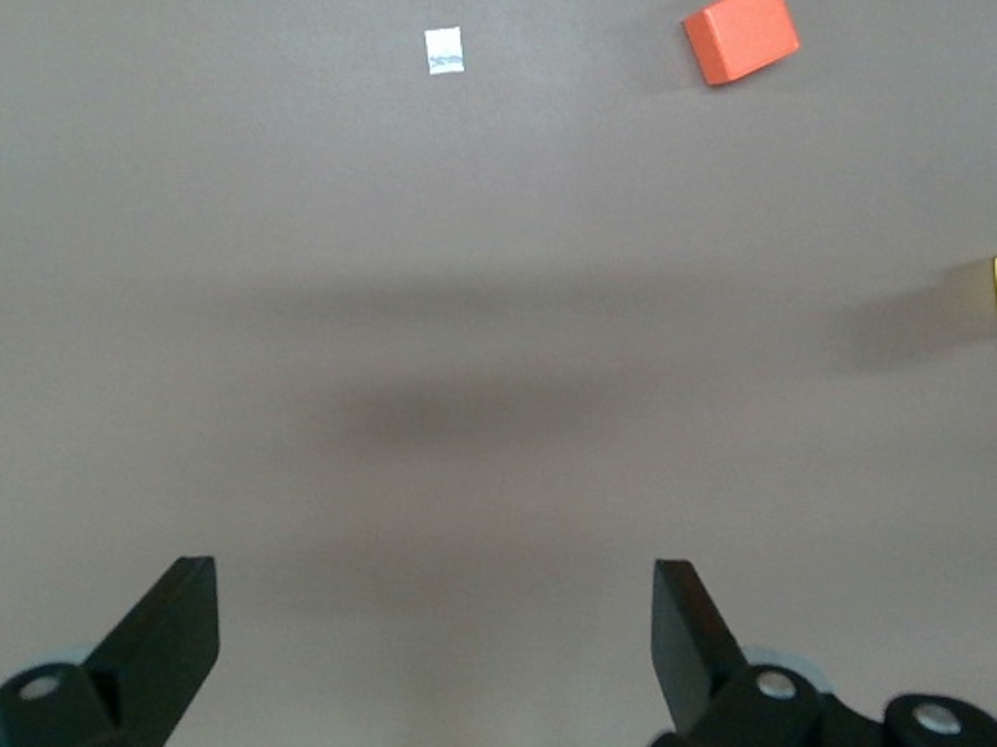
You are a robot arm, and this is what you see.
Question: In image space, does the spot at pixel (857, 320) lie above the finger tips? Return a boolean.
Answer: True

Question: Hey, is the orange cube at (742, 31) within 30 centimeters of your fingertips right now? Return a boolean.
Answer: False

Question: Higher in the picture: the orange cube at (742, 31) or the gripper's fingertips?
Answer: The orange cube at (742, 31)

